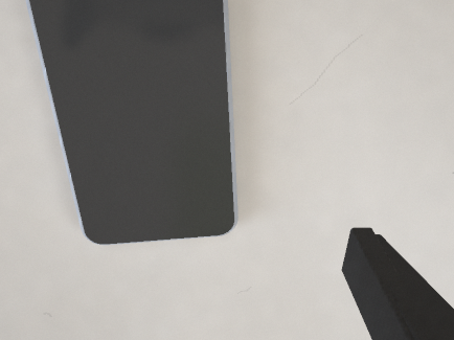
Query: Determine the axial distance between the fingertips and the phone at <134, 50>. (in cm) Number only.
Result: 9.2
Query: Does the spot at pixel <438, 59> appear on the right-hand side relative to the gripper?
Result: Yes.
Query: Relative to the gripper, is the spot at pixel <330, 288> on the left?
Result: No.
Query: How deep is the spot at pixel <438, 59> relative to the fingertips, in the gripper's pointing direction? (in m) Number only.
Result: 0.099
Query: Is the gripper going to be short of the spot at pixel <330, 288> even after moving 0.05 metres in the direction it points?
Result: Yes.
